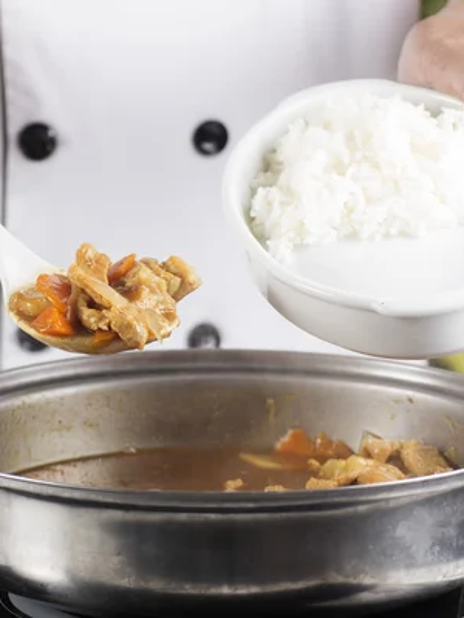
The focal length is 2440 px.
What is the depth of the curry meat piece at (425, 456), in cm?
121.2
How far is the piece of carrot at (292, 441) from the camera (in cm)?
126.0
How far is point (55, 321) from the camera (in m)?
1.162
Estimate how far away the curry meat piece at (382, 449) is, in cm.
122.4
